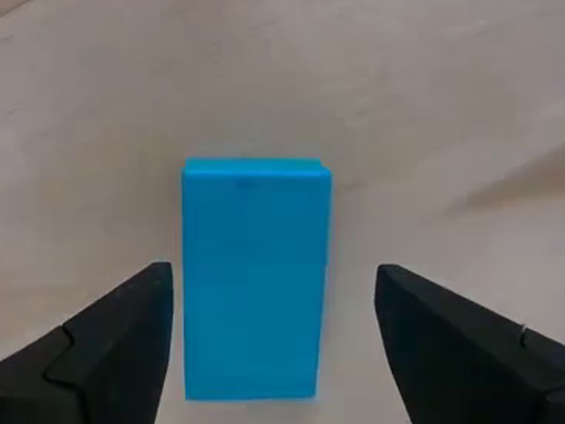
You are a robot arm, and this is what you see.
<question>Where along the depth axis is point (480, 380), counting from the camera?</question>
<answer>7.0 centimetres</answer>
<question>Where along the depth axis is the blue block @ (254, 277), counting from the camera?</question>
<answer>12.2 centimetres</answer>
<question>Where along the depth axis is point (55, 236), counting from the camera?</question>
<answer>12.9 centimetres</answer>
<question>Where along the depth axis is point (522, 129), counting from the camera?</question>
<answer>13.7 centimetres</answer>
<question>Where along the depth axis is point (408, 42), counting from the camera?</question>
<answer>12.6 centimetres</answer>
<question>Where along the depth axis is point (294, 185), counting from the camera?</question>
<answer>11.7 centimetres</answer>
